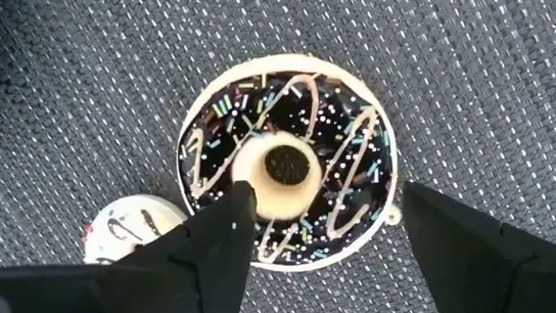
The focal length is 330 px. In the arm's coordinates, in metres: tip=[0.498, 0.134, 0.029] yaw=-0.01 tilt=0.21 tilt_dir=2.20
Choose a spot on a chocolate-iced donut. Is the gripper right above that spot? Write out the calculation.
Chocolate-iced donut: at (284, 172)
Spot straight below the gripper: (330, 194)
Error right in the image ≈ -0.017 m
Error up in the image ≈ 0.004 m
Image right, in the arm's axes = (cos(yaw), sin(yaw)) = (cos(-0.01), sin(-0.01)) = (1.000, -0.010)
Image up, in the arm's axes = (-sin(yaw), cos(yaw)) = (0.010, 1.000)
Move = error right × image right + error up × image up = -0.017 × (1.000, -0.010) + 0.004 × (0.010, 1.000) = (-0.017, 0.004) m
Target = tip + move = (0.498, 0.134) + (-0.017, 0.004) = (0.481, 0.138) m
Length of the move = √((-0.017)² + 0.004²) = 0.017 m
Lined up (within 0.02 m)? 0.017 < 0.02, so yes
